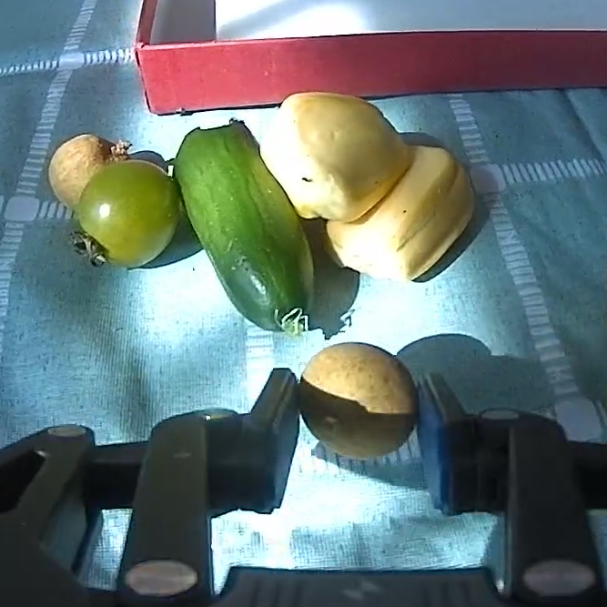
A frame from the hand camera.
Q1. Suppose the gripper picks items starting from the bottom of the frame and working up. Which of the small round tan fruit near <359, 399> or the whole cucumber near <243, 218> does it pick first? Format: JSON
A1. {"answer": "the small round tan fruit"}

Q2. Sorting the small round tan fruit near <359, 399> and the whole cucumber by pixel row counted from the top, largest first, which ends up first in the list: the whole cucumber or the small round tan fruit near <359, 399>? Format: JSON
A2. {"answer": "the small round tan fruit"}

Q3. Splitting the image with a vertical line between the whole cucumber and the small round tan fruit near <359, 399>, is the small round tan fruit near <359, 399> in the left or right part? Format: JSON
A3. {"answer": "right"}

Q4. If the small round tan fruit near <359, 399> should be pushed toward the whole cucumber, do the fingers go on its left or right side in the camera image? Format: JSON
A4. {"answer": "right"}

